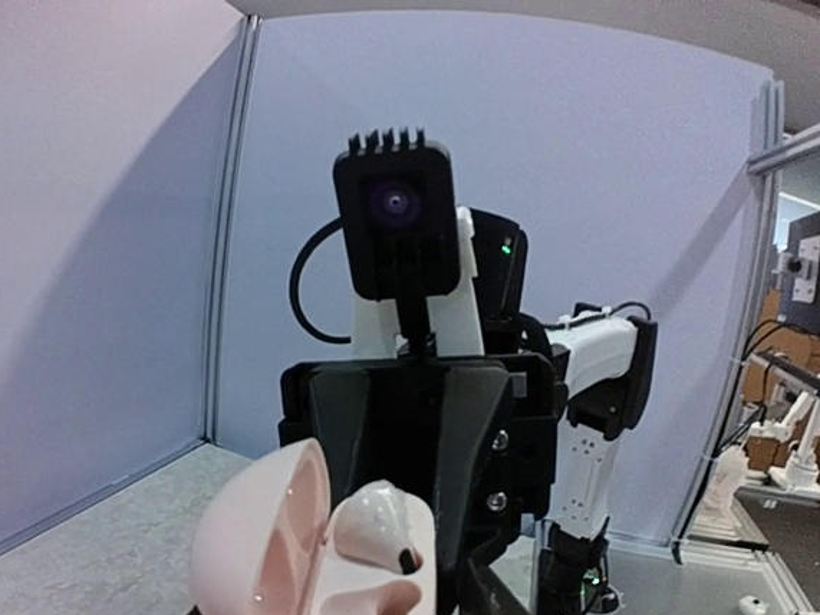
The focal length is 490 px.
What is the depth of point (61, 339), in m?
0.658
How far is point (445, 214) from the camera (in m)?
0.144
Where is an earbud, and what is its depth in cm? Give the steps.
Location: (371, 535)
Edges: (333, 538), (408, 524)
Apparent size = √((408 − 333)² + (538 − 524)²) = 76 px
Real size ≈ 1.4 cm
Distance from the camera = focal length × real size / apparent size = 490 × 1.4 / 76 = 9.0 cm
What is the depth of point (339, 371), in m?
0.169
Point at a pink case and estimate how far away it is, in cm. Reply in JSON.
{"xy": [279, 597], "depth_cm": 6.9}
